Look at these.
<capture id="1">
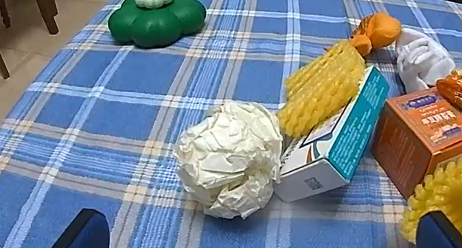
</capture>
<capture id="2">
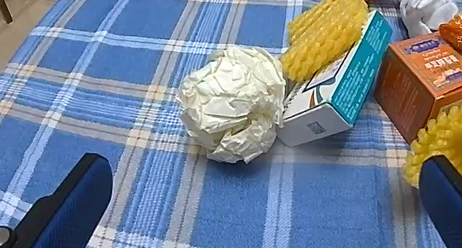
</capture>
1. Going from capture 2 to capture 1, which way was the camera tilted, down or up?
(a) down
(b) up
(b)
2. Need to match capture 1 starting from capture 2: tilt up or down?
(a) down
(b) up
(b)
